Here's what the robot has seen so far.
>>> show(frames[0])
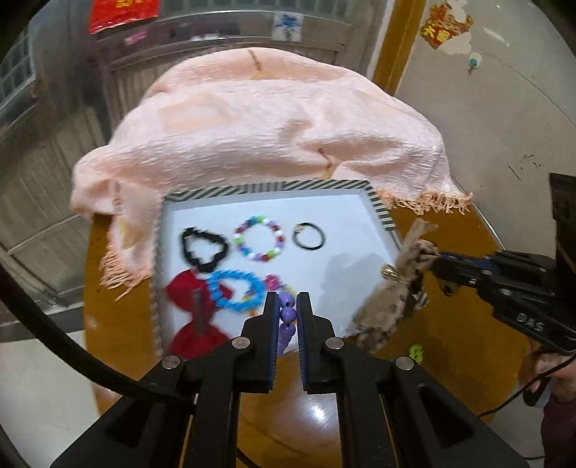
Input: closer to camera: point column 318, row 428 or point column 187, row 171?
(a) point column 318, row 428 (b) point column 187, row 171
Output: a
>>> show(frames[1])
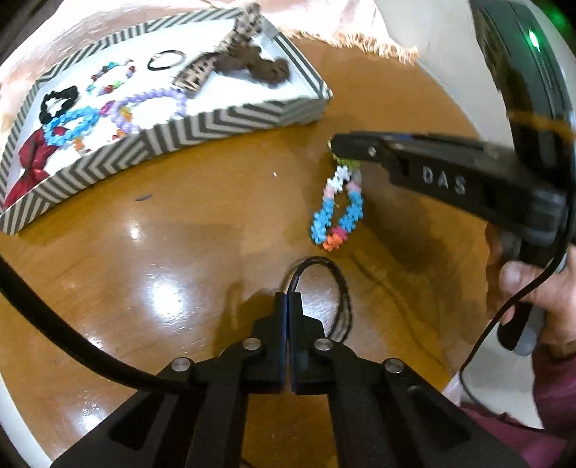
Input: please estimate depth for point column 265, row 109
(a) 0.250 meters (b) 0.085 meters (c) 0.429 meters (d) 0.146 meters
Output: d
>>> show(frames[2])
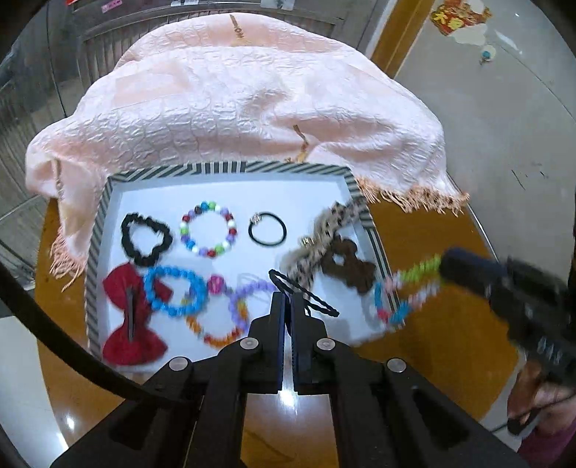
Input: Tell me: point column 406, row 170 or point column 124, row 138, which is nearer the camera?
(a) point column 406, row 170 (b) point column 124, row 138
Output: b
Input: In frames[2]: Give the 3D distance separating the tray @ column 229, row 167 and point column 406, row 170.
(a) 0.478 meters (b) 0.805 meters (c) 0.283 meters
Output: c
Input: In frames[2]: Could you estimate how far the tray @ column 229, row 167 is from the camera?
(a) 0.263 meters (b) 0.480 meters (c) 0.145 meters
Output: a
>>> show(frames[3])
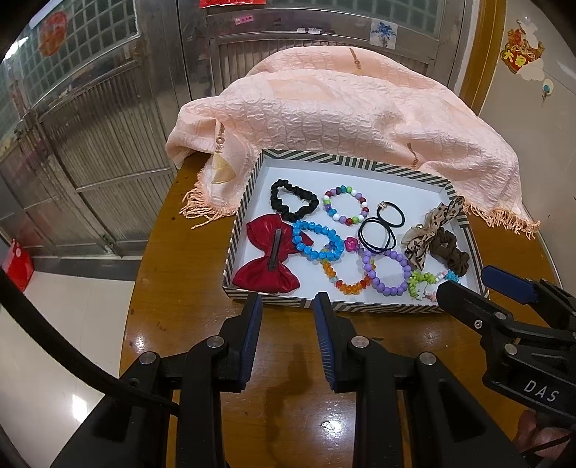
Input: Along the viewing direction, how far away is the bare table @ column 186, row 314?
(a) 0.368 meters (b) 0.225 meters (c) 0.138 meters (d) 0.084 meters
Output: b
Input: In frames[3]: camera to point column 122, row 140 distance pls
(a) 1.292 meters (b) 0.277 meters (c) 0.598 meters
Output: c
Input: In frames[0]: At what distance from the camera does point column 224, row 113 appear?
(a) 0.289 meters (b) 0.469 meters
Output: a
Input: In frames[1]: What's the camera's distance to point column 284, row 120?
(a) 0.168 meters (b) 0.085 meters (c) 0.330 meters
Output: a
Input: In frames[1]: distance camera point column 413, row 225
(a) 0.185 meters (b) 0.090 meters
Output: a
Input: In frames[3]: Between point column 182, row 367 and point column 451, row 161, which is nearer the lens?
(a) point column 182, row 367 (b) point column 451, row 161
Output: a
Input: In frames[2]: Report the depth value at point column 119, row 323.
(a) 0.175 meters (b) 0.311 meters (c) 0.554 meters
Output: a
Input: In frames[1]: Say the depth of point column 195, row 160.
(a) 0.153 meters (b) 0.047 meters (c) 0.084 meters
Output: a
